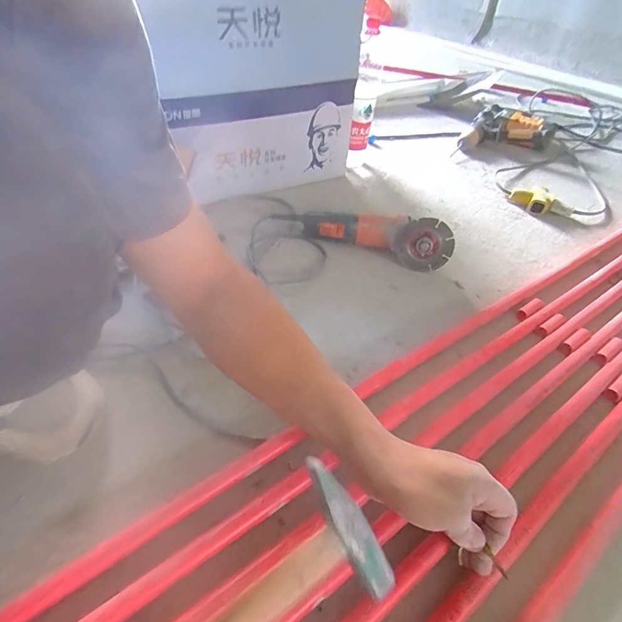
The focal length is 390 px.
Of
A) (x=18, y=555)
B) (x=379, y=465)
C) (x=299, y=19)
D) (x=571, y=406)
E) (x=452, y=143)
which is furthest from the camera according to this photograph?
(x=452, y=143)

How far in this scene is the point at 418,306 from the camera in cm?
65.0

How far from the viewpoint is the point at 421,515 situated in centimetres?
30.1

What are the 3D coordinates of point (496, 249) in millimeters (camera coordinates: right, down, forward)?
(376, -125, 788)

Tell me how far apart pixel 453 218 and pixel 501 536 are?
2.289ft

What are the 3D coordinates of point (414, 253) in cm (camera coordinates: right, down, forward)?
(18.8, -10.5, 70.8)

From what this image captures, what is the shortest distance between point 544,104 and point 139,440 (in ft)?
6.274

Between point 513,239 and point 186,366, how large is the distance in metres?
0.718

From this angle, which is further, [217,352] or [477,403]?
[477,403]

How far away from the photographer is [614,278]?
29.04 inches

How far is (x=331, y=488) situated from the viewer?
0.911 ft

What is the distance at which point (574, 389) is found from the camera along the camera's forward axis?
53.8 centimetres

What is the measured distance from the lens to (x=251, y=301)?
0.361 metres

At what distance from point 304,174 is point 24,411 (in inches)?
28.66

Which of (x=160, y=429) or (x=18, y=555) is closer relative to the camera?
(x=18, y=555)

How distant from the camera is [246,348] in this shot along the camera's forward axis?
360mm

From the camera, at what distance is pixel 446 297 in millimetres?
665

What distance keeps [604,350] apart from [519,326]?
129 mm

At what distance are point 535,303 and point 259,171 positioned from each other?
0.605 m

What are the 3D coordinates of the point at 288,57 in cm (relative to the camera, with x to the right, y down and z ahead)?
(-4.2, -46.9, 71.9)

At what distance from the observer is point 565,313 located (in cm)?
63.7

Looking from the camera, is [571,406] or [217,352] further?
[571,406]

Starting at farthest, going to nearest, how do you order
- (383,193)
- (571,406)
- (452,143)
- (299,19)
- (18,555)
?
1. (452,143)
2. (383,193)
3. (299,19)
4. (571,406)
5. (18,555)
